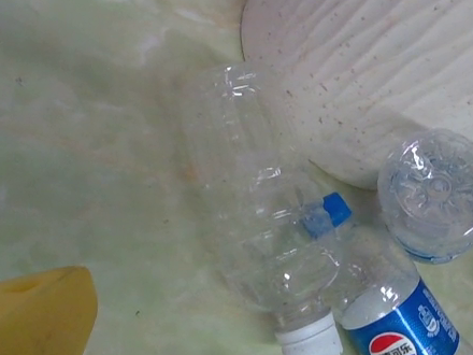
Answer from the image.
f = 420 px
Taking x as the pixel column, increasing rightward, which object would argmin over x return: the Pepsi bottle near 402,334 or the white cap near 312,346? the white cap
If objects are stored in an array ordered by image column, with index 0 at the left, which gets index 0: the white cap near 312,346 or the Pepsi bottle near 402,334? the white cap
